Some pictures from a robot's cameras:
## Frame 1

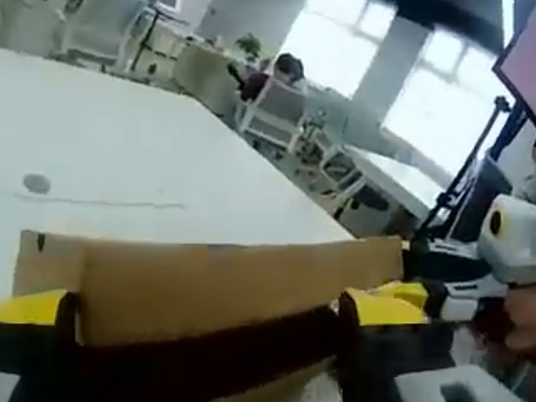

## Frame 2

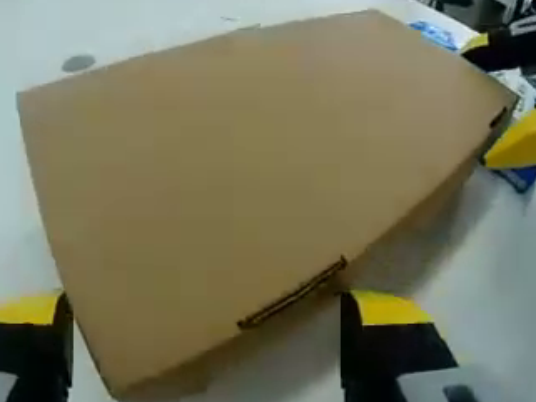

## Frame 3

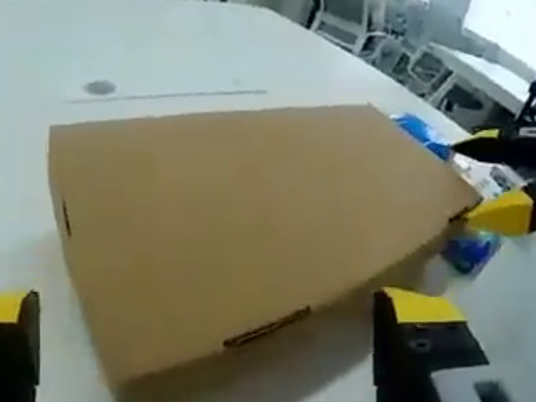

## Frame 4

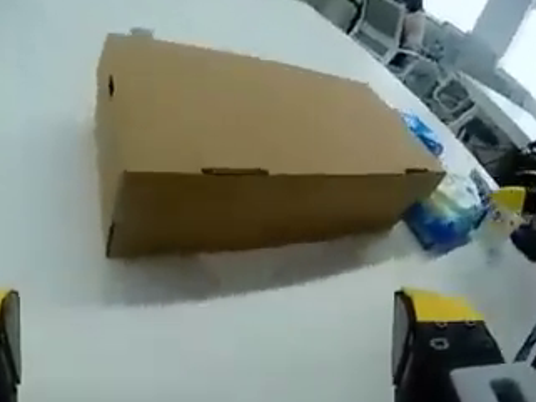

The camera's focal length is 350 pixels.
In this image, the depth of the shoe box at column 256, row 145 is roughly 0.21 m.
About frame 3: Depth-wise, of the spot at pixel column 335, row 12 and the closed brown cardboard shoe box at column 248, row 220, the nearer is the closed brown cardboard shoe box at column 248, row 220.
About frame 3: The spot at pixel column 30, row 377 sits 0.07 m from the camera.
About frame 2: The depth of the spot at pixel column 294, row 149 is 0.14 m.
